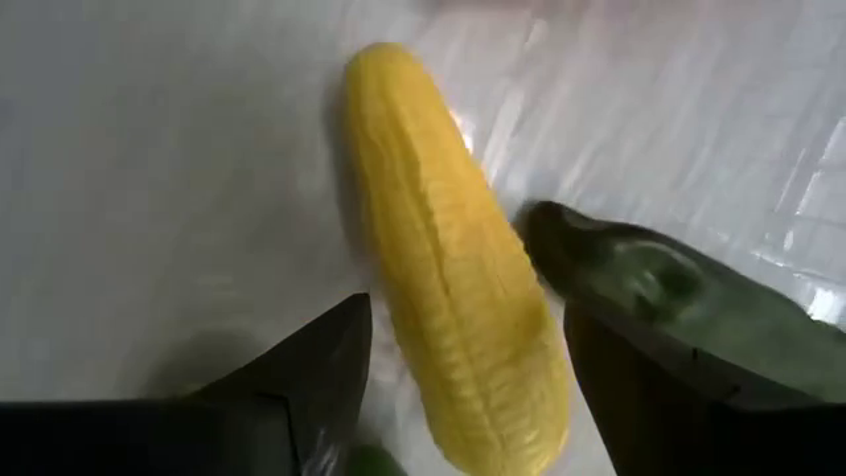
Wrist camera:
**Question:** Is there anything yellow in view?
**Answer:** Yes, there is.

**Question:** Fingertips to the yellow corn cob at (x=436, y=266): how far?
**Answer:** Around 1.7 cm

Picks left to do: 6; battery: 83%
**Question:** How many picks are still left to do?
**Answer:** There are 6 picks left to do.

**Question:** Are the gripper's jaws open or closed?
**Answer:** They are open.

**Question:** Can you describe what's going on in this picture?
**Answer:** A gripper with two black fingers is over a pale, shiny surface, with a long yellow object that looks like a corn cob between its fingers. A dark green, elongated object lies to the right, and a bit of something green shows at the bottom edge. A blurry reddish shape is partly visible at the top.

